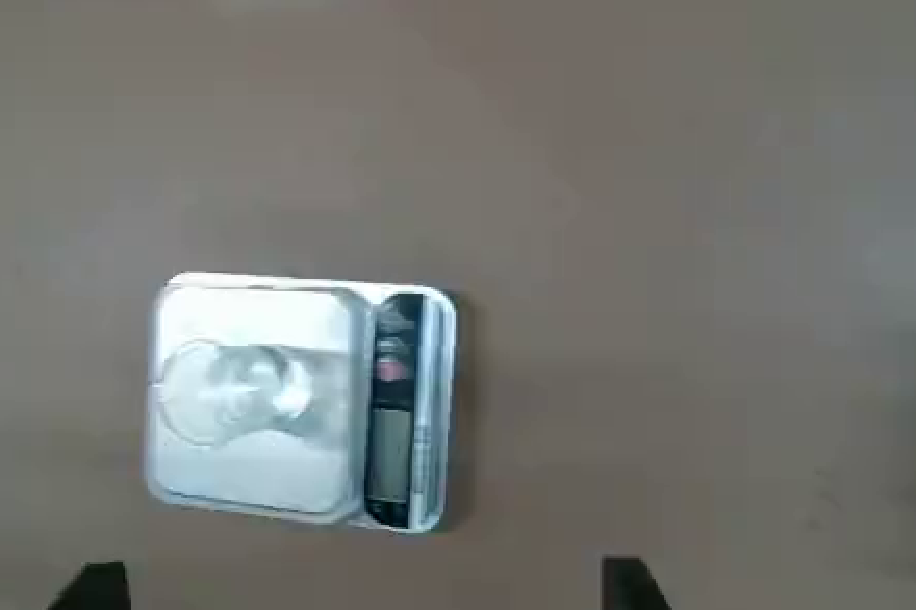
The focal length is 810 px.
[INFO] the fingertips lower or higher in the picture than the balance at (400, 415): lower
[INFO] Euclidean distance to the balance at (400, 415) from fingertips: 32.9 centimetres
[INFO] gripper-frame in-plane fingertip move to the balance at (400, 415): left 0.2 centimetres; down 6.3 centimetres
